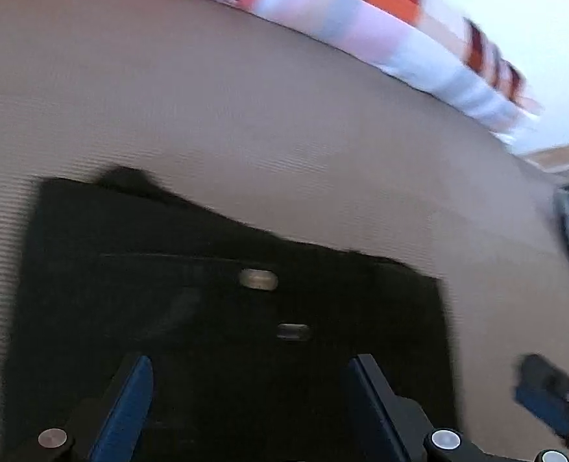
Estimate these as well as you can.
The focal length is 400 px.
### am i right that point [554, 119] is further from camera than point [505, 264]
yes

### Work out how far point [523, 411] is from the camera's viewpoint. I need it in cm.
31 cm

### please estimate depth for point [328, 303]
I need it in cm.
20 cm

### Is point [239, 22] farther from the camera than point [388, 104], or is it the other way around?
point [388, 104]

### distance camera point [405, 28]
I need it in cm.
44 cm

